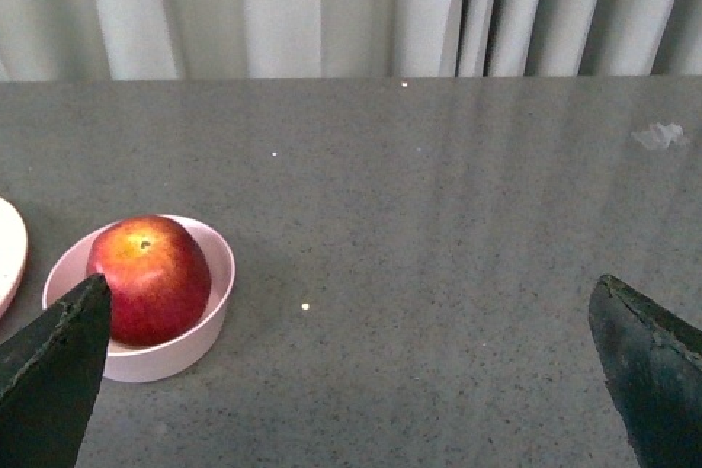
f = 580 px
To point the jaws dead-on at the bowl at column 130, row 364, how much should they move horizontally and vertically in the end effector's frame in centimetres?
left 11.0 cm, down 20.3 cm
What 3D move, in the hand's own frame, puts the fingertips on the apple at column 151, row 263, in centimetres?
left 9.9 cm, down 15.7 cm, forward 19.3 cm
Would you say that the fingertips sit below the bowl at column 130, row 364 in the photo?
no
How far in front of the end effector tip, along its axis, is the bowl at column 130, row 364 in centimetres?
15.7 cm
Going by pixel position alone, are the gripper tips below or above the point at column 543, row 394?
above
